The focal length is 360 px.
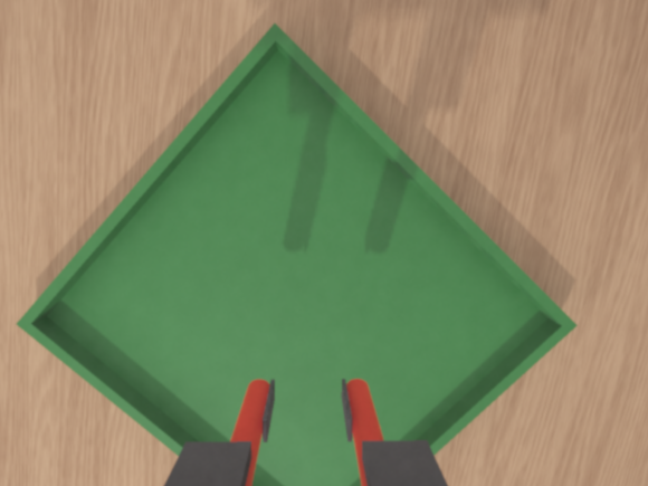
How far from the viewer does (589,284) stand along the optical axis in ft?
0.632

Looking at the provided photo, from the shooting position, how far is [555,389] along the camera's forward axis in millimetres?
201

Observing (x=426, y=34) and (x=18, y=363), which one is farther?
(x=18, y=363)

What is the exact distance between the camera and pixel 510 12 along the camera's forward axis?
17.2 cm

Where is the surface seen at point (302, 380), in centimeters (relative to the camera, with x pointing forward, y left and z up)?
(19.4, 1.2, -7.5)

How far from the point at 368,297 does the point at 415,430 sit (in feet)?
0.267

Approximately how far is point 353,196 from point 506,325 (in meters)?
0.107

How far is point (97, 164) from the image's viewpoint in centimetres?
17.8

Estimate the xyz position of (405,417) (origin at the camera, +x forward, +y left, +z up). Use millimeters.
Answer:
(199, -45, -96)

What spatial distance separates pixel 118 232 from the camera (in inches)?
7.08

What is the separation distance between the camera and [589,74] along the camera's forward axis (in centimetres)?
17.7

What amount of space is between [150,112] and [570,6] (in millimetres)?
209

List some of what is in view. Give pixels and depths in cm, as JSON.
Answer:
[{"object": "tray", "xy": [293, 284], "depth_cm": 18.6}]

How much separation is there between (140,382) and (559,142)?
0.828 feet

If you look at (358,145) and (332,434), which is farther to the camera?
(332,434)

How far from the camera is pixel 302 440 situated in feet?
0.655

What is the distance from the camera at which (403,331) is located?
7.53 inches
